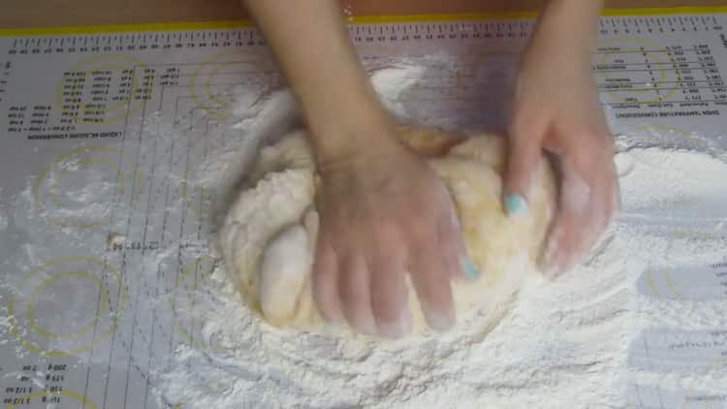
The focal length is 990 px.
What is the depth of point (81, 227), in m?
0.79
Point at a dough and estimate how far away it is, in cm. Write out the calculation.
Pixel: (293, 227)
Edges: (220, 238), (552, 212)
Size in pixels = sqrt((552 - 220)**2 + (238 - 212)**2) = 333 px
True size ~ 24.0 cm
Distance = focal length * true size / size in pixels = 990 * 24.0 / 333 = 71.4 cm
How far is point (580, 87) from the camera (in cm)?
72.4
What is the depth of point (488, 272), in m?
0.70
